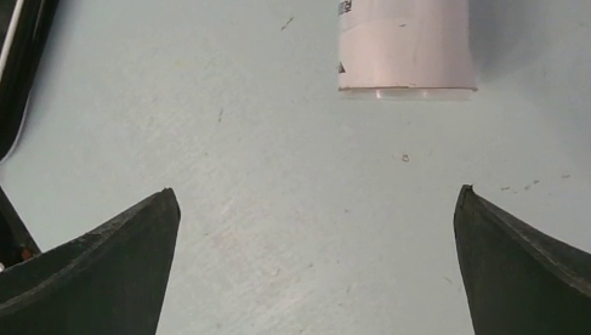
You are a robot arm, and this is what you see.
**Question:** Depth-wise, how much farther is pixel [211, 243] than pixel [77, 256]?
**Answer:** About 24.0 cm.

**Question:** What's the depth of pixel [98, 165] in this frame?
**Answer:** About 35.6 cm.

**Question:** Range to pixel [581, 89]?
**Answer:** About 26.6 cm.

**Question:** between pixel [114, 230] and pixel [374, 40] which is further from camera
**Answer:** Pixel [374, 40].

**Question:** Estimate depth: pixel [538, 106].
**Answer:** About 27.4 cm.

